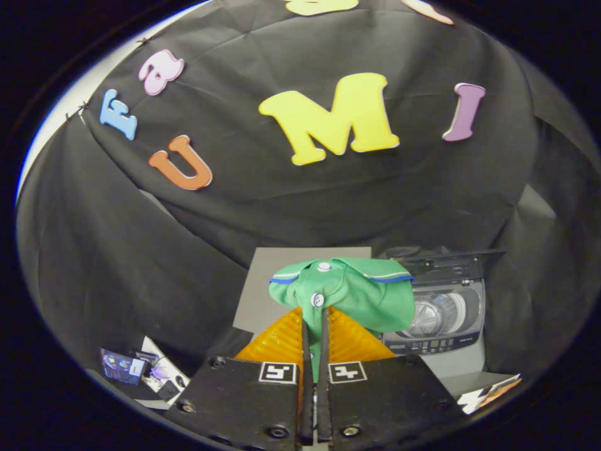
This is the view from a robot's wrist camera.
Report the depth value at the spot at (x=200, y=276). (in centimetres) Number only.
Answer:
115.0
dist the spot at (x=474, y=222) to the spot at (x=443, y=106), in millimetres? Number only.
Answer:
700
